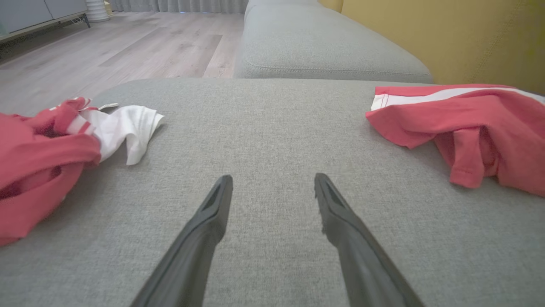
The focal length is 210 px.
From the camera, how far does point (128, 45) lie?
1.671 m

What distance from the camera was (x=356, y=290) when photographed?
6.1cm

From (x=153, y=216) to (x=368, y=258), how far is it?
150 mm

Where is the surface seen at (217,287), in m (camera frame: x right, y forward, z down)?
(-0.033, 0.124, 0.075)

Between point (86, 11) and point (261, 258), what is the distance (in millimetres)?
3153

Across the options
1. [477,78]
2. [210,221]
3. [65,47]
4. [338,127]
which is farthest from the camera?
[65,47]

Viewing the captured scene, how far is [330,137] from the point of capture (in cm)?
22.3

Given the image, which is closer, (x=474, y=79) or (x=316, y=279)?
(x=316, y=279)

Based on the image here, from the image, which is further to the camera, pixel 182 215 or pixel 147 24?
pixel 147 24

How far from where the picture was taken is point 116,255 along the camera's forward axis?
134mm

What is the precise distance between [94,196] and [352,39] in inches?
27.87

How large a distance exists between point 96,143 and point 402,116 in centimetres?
26.6

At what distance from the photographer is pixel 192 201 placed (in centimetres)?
16.3

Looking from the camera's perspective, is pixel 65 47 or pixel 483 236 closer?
pixel 483 236

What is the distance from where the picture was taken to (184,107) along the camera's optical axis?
0.878ft

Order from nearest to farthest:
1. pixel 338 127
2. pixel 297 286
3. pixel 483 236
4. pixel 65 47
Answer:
pixel 297 286, pixel 483 236, pixel 338 127, pixel 65 47

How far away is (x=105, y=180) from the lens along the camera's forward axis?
176mm

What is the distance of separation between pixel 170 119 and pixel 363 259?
25.0 centimetres

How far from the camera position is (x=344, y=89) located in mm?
328

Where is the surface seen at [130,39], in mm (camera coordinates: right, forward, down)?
(-1275, 1819, -1116)

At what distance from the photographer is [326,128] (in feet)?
0.775

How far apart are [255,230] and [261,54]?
515mm

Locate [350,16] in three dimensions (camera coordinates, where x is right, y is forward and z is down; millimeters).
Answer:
(448, 1163, -834)
